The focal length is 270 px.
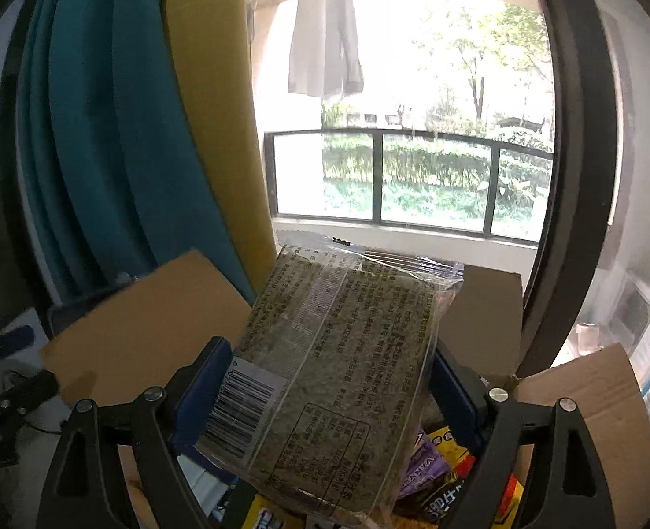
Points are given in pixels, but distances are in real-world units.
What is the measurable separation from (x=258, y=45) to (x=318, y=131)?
0.702 meters

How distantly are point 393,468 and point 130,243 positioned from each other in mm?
388

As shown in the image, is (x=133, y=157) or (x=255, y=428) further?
(x=133, y=157)

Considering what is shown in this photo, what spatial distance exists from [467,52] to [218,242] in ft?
5.871

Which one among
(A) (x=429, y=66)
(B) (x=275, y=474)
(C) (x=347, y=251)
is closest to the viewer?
(B) (x=275, y=474)

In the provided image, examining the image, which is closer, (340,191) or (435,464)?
(435,464)

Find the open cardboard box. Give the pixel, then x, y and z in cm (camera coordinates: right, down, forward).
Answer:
(139, 327), at (-15.7, 5.3, 18.7)

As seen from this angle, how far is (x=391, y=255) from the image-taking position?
0.384 feet

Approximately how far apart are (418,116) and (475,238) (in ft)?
2.702

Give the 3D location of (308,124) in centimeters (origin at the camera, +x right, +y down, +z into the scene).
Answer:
(-10.6, -90.0, 158.8)

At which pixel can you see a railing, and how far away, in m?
[399,178], 1.591 m

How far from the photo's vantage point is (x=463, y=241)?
152.7 centimetres

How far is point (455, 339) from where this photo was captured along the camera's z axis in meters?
0.232

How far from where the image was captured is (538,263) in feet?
0.891

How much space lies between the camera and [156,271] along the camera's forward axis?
22.3 centimetres

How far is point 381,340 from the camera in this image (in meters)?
0.096

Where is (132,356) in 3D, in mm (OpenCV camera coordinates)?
(-156, 75, 171)

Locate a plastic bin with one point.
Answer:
(649, 327)

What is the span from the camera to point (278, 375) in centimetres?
9.4

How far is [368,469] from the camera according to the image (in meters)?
0.072
